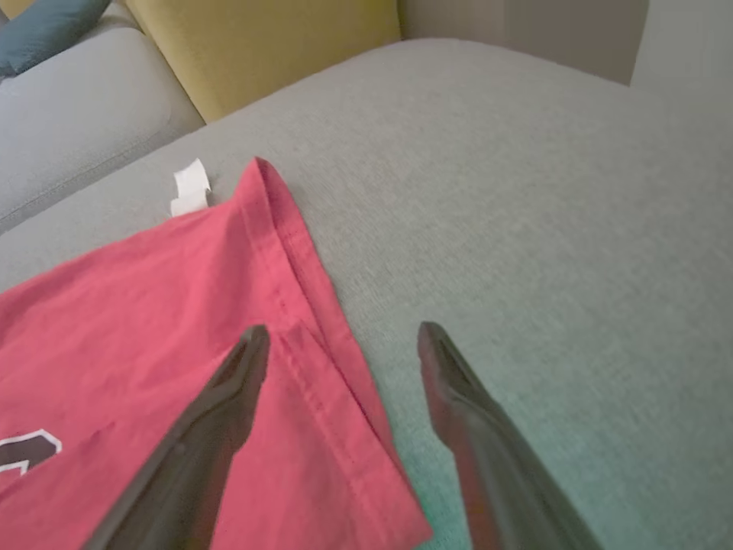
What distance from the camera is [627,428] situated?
129mm

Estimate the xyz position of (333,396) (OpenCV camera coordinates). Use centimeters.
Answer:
(-1.4, 4.9, 14.8)

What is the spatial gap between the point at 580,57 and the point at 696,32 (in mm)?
144

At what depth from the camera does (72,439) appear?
15.5cm

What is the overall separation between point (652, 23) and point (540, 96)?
1.419 ft

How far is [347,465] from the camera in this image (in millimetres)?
132

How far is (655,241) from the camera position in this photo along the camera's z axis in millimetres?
182

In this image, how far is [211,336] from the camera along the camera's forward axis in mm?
174

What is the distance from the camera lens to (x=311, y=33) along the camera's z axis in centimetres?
50.2

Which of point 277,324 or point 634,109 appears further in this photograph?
point 634,109

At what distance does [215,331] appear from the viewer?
0.575 ft

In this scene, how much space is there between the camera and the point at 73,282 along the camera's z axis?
0.217 meters

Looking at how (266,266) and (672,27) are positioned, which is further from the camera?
(672,27)

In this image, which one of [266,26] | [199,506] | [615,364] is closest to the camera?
[199,506]

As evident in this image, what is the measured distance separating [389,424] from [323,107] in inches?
11.31

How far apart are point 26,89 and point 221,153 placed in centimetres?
98.6

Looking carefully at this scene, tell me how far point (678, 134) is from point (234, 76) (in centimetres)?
47.0

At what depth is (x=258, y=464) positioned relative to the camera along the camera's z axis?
5.24 inches

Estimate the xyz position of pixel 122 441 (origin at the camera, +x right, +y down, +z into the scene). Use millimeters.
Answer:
(-104, 71, 146)

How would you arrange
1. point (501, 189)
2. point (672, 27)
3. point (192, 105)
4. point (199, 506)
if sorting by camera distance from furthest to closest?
point (192, 105) > point (672, 27) > point (501, 189) > point (199, 506)

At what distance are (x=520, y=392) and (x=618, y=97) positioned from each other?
0.757 ft

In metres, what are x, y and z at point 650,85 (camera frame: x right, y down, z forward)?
(0.415, -0.278, 0.589)

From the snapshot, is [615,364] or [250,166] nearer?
[615,364]
